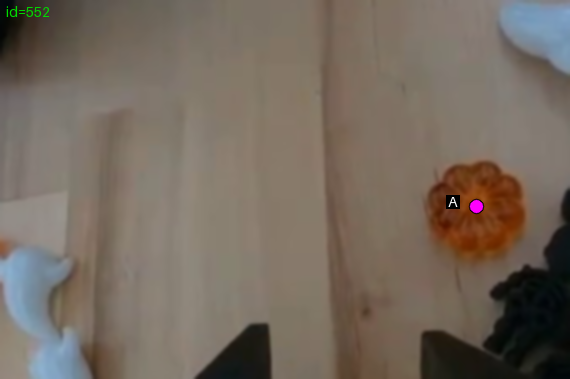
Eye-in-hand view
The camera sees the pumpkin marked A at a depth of 5.1 in.
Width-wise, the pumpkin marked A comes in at 0.9 in.
